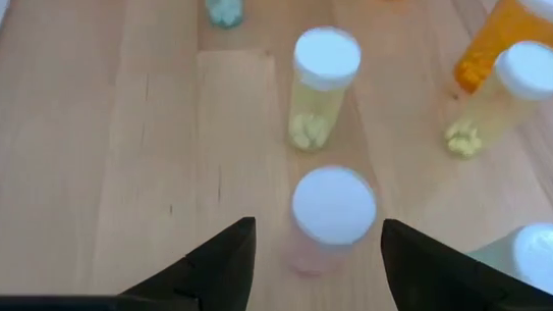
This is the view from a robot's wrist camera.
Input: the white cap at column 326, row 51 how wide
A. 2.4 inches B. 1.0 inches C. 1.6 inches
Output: B
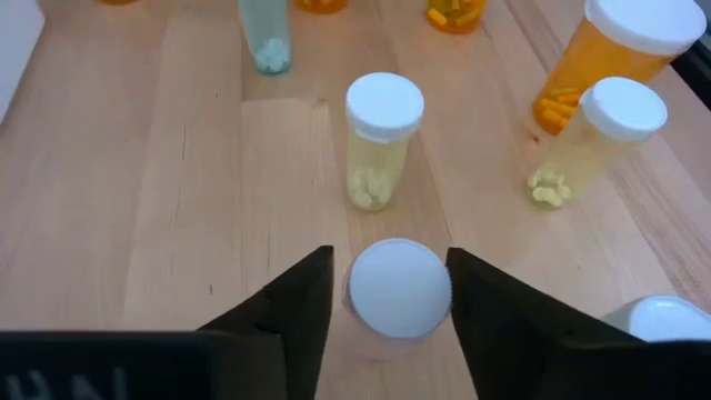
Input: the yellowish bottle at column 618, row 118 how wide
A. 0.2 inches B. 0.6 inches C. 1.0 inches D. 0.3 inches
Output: C
